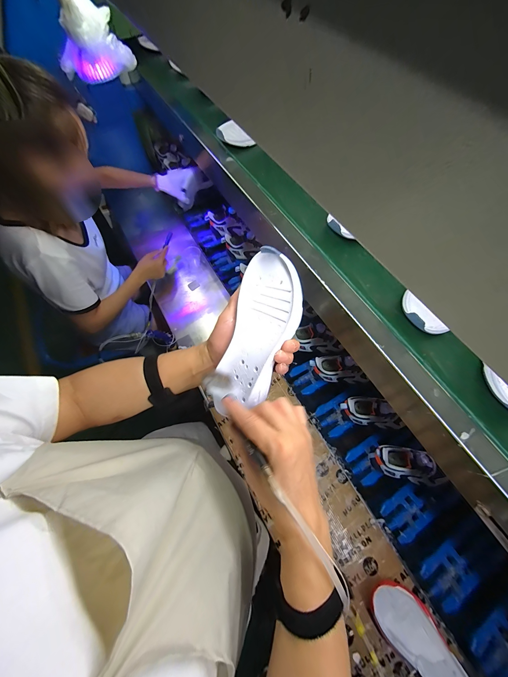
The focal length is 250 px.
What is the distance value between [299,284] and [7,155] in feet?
2.126

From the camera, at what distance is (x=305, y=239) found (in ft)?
1.551

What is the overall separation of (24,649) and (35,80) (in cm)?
76.0

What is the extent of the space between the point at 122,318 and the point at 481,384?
1038 millimetres

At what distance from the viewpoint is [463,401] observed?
13.68 inches

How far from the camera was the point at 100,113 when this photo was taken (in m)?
0.963

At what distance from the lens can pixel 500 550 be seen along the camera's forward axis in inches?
22.76

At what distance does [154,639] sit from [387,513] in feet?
2.186

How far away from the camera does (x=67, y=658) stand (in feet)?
0.464

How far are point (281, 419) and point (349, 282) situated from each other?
281 millimetres

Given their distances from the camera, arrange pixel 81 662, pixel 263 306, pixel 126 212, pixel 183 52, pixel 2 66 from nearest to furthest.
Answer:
1. pixel 81 662
2. pixel 263 306
3. pixel 2 66
4. pixel 183 52
5. pixel 126 212

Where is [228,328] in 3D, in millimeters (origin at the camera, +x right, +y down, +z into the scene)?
(-36, -15, 353)

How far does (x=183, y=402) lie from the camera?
42.6 centimetres

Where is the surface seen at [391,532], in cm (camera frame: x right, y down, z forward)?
(33.5, 47.2, 59.9)

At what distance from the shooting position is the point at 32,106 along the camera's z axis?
450 millimetres

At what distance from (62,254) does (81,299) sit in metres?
0.117

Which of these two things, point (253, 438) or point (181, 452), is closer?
point (253, 438)

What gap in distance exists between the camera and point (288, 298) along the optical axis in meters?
0.312

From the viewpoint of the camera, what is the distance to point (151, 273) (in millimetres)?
801

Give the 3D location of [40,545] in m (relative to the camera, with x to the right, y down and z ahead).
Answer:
(-0.147, 0.143, 0.170)

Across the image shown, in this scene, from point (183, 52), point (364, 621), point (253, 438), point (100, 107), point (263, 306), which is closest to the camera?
point (253, 438)

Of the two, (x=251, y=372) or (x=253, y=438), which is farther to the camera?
(x=251, y=372)

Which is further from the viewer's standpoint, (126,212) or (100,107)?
(126,212)
